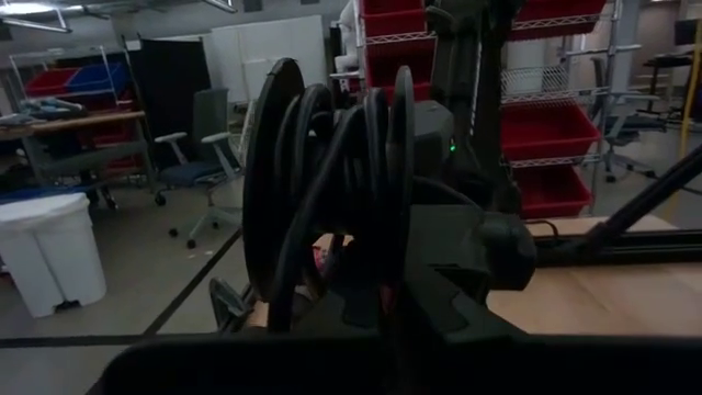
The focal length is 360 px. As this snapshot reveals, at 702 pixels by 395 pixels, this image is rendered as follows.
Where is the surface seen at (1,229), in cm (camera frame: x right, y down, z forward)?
(-174.8, 14.7, 174.8)

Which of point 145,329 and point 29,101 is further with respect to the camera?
point 29,101

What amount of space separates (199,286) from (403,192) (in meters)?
2.279

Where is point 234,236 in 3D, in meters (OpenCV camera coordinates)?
(-0.931, 0.282, 2.771)

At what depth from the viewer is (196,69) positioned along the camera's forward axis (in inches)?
172.03

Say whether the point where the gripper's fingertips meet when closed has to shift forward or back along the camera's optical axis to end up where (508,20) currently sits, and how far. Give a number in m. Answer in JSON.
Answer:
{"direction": "forward", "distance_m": 0.261}

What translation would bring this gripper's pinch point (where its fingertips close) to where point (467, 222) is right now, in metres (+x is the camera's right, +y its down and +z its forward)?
(0.040, -0.010, 0.046)

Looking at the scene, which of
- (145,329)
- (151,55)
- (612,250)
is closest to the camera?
(612,250)

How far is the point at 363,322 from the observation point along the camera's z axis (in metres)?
0.062

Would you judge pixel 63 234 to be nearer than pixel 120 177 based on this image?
Yes

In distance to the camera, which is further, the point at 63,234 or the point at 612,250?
the point at 63,234

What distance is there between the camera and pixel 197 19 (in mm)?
4817

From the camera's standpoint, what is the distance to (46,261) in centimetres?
188.5

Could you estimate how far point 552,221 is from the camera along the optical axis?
69.3 cm

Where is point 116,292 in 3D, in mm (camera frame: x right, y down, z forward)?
(-1438, 559, 2137)

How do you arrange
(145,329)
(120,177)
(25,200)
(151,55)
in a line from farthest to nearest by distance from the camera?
(151,55) > (120,177) > (25,200) > (145,329)

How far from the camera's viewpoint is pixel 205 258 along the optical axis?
8.078ft

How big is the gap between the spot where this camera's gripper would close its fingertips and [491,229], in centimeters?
6.5

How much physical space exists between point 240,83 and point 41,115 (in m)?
2.176

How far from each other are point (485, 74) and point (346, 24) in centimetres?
196.3

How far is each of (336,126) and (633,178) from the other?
3.745 meters

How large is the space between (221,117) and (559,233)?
2635mm

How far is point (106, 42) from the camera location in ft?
15.483

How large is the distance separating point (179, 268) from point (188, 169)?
0.817 metres

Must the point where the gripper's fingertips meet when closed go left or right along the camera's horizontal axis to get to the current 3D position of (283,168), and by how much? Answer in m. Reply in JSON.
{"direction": "left", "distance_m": 0.029}

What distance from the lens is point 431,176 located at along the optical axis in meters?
0.204

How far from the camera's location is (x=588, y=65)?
1.986m
